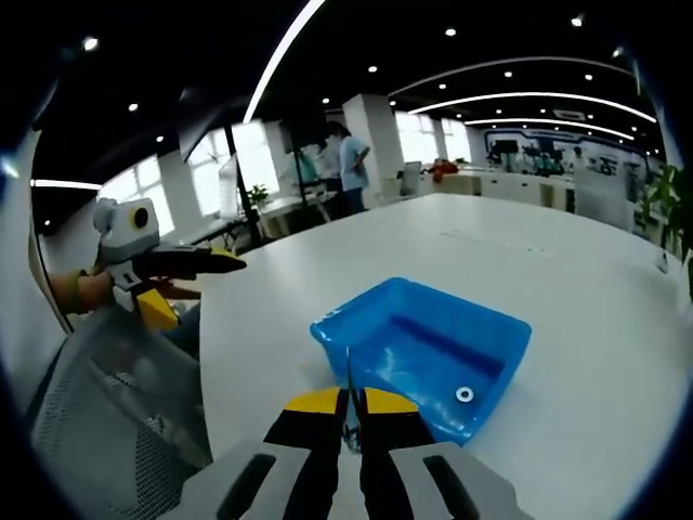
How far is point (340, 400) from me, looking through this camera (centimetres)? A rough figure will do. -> 9 centimetres.
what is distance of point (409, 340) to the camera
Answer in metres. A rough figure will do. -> 0.24 metres.
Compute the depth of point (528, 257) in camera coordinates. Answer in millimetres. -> 344 millimetres.
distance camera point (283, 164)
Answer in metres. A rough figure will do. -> 3.77 metres.
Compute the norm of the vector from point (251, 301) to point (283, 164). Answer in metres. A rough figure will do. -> 4.14 metres.
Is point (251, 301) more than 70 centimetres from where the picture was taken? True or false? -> False.
